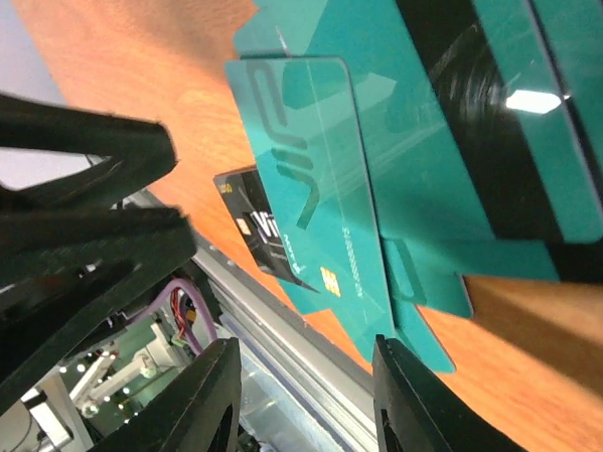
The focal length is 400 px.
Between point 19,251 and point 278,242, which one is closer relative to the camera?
point 19,251

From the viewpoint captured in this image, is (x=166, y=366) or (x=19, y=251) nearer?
(x=19, y=251)

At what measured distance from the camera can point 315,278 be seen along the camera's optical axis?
0.152 meters

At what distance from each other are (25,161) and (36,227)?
0.604 metres

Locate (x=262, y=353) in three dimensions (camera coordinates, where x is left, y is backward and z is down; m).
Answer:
(0.030, -0.305, 0.098)

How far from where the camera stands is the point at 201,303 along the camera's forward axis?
1.113 ft

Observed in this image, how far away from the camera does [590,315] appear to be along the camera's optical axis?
6.9 centimetres

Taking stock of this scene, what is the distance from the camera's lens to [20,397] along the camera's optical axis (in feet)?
0.332

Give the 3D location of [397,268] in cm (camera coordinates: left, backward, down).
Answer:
(-2.6, -10.6, 1.1)

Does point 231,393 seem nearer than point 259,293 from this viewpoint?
Yes

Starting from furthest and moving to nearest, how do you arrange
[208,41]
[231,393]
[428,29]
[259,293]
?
[259,293], [208,41], [231,393], [428,29]

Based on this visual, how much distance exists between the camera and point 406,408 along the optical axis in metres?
0.070

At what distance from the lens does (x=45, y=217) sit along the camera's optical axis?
0.081 meters

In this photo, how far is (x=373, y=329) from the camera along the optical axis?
136 millimetres

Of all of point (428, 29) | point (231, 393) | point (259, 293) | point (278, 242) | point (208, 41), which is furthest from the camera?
point (259, 293)

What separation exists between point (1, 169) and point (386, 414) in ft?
2.138

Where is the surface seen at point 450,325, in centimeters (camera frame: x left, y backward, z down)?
(-3.9, -10.3, 2.6)

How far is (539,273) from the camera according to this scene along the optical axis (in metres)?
0.069

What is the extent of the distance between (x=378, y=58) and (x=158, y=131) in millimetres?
68

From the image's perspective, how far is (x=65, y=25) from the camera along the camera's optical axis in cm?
28.3

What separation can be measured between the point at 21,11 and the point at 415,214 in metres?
0.515

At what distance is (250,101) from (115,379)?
1386 mm

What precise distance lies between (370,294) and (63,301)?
0.085 m
